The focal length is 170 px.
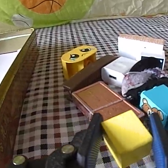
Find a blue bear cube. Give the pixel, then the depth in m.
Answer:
[164, 105], 0.134 m

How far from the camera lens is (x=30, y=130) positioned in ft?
0.544

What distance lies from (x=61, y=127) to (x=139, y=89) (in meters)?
0.091

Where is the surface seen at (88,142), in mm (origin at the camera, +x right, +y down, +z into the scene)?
(2, 32, 85)

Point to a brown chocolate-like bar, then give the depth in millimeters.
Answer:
[102, 101], 169 millimeters

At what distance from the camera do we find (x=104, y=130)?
0.105 m

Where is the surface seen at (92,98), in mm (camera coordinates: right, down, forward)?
(9, 15, 175)

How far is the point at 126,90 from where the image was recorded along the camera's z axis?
17.0 cm

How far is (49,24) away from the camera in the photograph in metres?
0.477

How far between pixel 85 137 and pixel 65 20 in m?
0.450

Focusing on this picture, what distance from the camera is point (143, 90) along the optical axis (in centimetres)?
16.7

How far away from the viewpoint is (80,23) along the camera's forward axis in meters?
0.494

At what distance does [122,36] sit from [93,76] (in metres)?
0.099

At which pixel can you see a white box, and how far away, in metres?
[140, 48], 0.250 metres

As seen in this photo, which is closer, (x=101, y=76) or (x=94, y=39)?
(x=101, y=76)

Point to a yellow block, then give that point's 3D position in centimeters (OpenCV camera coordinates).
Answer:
(127, 139), at (2.5, 3.4, 9.4)

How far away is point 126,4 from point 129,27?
111mm

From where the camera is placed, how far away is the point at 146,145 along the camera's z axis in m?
0.092

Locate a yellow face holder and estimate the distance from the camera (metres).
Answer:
[78,60], 0.222 metres

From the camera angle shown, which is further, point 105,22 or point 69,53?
point 105,22

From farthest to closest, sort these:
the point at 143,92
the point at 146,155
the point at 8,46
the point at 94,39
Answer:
the point at 94,39, the point at 8,46, the point at 143,92, the point at 146,155

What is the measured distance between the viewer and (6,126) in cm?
14.4
